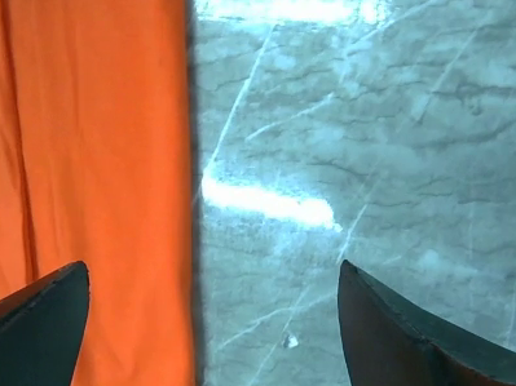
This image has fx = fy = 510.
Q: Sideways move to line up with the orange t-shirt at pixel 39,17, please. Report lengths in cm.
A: 10.0 centimeters left
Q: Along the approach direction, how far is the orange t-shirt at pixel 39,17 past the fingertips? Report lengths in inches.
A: 7.0 inches
